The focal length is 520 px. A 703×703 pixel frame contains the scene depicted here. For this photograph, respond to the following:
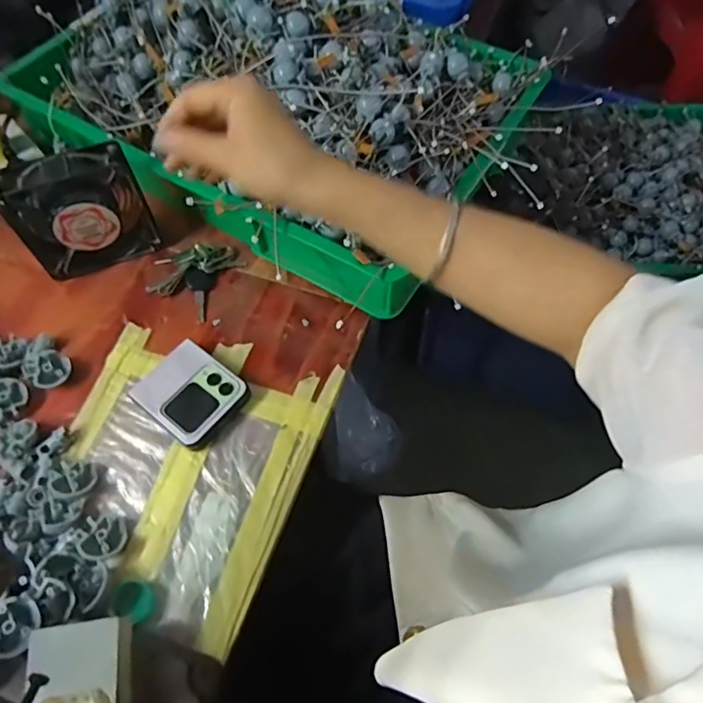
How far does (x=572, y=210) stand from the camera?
0.73 metres

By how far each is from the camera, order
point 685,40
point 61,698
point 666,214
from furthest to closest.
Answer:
1. point 685,40
2. point 666,214
3. point 61,698

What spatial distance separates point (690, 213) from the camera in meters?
0.74

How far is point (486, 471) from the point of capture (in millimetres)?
798

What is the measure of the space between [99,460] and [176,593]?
0.459 ft

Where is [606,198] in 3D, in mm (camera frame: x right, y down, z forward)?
(367, -219, 744)

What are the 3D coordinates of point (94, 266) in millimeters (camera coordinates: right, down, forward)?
(-284, -94, 570)

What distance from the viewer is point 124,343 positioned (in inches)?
20.94

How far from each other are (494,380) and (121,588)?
0.56m

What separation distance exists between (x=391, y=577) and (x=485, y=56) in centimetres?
60.4

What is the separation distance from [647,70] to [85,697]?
6.750 ft

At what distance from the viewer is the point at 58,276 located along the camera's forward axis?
0.57m

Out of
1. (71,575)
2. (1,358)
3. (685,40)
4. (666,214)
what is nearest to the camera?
(71,575)

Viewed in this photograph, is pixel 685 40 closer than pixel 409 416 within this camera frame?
No

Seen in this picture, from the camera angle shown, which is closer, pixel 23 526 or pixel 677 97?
pixel 23 526

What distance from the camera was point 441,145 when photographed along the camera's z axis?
51.9 centimetres

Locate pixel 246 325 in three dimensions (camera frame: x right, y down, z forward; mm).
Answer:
(-109, -27, 541)

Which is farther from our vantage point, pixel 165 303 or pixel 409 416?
pixel 409 416

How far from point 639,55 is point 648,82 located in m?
0.09

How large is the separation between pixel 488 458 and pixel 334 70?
0.57 meters

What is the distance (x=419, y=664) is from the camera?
0.26 m

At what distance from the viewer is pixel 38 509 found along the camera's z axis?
43.5 centimetres

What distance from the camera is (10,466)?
0.45 m
